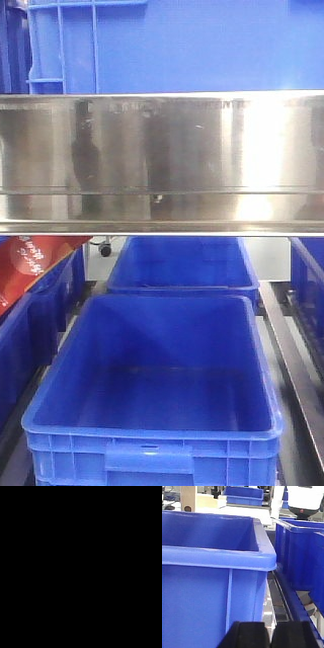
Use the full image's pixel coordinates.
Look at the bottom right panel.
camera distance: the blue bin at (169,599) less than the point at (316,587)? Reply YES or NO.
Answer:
YES
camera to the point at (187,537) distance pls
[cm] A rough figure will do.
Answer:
71 centimetres
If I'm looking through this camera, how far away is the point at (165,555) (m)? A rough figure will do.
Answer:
0.28 metres
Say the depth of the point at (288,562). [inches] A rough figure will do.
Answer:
31 inches
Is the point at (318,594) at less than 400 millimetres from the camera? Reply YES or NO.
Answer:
NO
